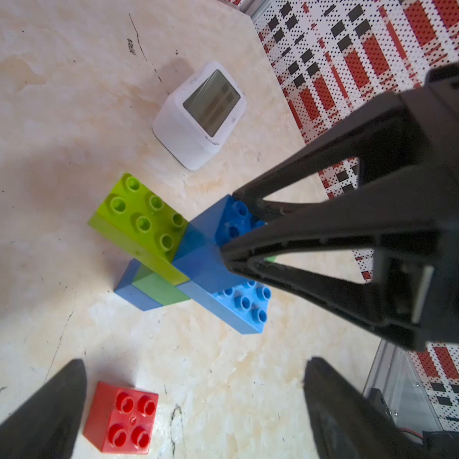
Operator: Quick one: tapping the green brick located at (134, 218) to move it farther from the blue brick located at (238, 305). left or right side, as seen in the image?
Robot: Right.
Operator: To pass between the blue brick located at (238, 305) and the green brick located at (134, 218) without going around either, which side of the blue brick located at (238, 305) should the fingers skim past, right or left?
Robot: Left.
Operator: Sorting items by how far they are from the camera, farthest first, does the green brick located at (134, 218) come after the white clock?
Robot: Yes.
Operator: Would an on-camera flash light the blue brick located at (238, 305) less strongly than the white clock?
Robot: No.
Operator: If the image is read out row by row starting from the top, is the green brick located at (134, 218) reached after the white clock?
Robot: Yes.
